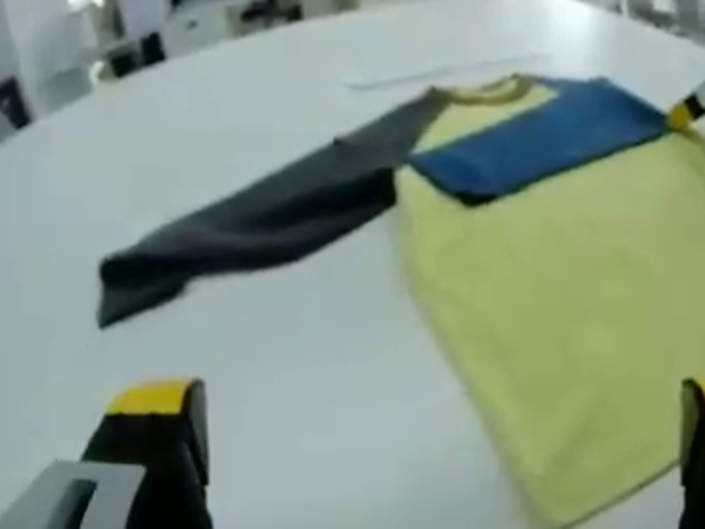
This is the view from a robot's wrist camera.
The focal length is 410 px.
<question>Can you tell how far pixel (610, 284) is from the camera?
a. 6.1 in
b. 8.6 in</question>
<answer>b.</answer>
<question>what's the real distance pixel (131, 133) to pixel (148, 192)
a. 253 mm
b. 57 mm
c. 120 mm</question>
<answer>a.</answer>
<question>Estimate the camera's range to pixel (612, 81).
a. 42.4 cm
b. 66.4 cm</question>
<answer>a.</answer>
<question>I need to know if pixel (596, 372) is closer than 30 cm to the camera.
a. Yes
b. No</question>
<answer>a.</answer>
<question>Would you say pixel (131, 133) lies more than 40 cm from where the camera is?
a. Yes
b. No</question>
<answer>a.</answer>
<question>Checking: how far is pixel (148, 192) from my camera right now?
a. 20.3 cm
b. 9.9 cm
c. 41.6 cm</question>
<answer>c.</answer>
